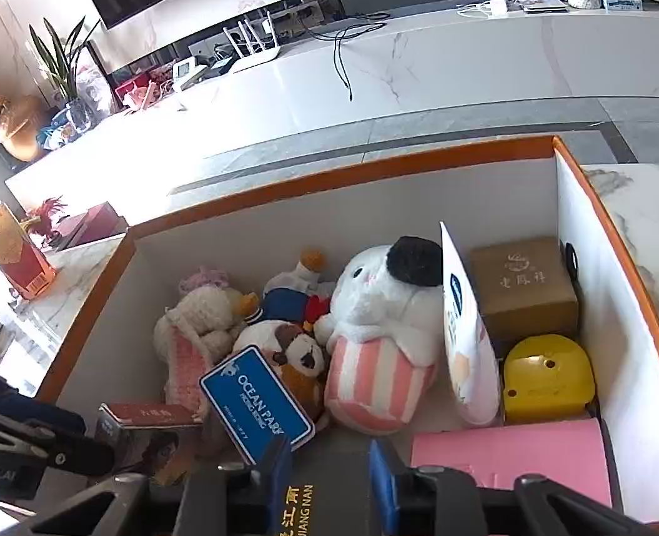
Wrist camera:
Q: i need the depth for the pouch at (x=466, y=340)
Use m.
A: roughly 0.191 m
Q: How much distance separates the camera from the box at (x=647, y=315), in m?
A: roughly 0.139 m
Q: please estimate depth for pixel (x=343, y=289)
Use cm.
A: roughly 27.2 cm
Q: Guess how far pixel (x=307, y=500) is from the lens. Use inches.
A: roughly 8.3 in
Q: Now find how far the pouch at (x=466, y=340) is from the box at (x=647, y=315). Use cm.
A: roughly 7.8 cm
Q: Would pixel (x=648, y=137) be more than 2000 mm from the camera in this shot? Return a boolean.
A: false
